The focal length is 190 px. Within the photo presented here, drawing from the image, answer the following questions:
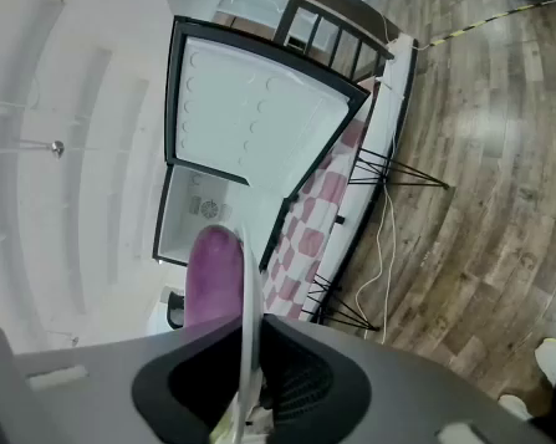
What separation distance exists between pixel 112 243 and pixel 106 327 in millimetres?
1922

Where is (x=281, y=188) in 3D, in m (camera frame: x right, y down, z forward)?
(0.013, -0.114, 0.633)

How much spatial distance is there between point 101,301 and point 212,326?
4.864m

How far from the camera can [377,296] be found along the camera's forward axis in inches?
43.47

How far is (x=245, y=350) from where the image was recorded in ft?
0.280

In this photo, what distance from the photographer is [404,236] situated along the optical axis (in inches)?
41.75

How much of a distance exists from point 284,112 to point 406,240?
1.047 metres

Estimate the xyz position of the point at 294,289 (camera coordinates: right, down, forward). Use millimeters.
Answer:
(59, 233, 631)

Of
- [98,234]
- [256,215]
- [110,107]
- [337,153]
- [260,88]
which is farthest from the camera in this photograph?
[98,234]

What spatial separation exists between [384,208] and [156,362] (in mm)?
1455

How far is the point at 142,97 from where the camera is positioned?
3105 millimetres

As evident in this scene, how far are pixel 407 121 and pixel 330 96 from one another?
49.51 inches

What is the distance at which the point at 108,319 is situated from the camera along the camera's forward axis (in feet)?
9.467

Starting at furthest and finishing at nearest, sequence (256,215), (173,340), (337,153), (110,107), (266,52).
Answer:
(110,107) > (256,215) > (337,153) > (266,52) > (173,340)

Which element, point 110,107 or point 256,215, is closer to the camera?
point 256,215

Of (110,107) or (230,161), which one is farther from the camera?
(110,107)

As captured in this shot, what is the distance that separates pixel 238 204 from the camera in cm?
93.5

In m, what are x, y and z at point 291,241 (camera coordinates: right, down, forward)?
(0.051, 0.072, 0.683)

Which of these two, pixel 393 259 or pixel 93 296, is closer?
pixel 393 259

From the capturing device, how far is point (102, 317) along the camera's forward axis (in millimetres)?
2755

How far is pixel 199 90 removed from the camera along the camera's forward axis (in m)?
0.397

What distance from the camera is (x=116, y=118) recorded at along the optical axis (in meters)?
2.698

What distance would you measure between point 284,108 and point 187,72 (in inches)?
10.14
